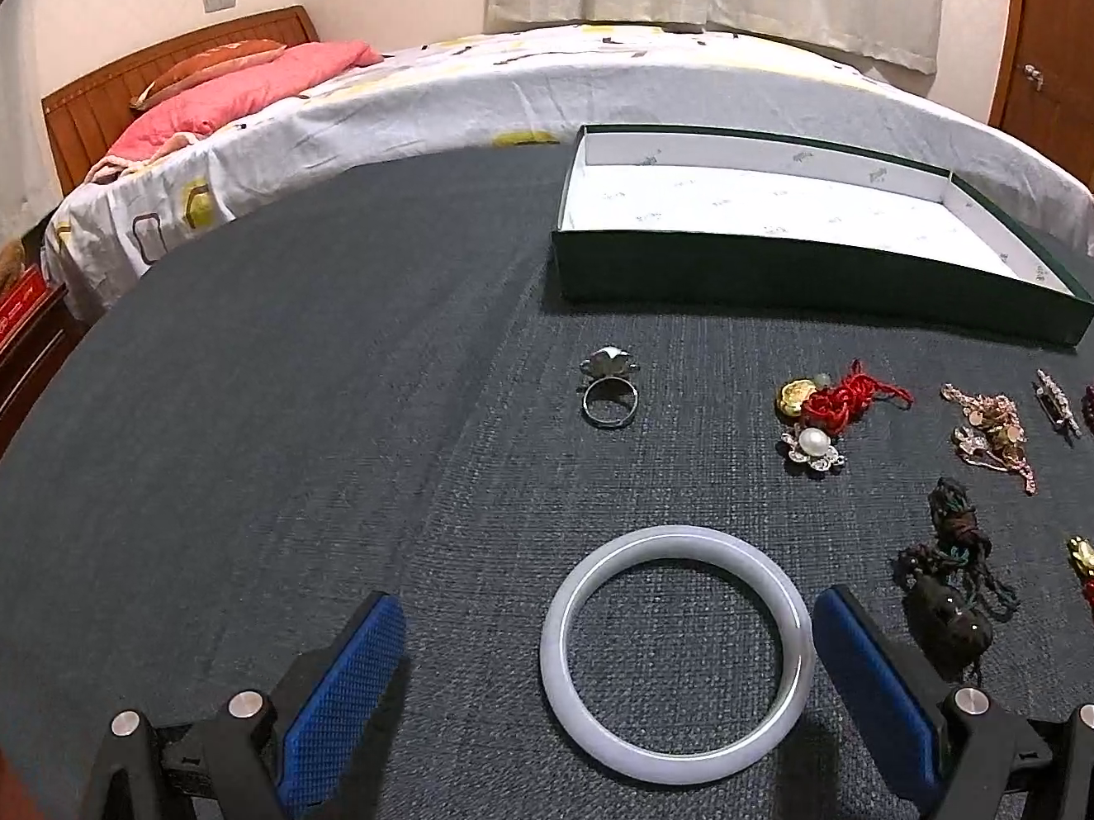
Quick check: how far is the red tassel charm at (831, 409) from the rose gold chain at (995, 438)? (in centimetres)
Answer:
8.3 cm.
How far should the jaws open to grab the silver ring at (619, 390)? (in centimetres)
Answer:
2.0 cm.
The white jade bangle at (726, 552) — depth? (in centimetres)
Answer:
13.4 cm.
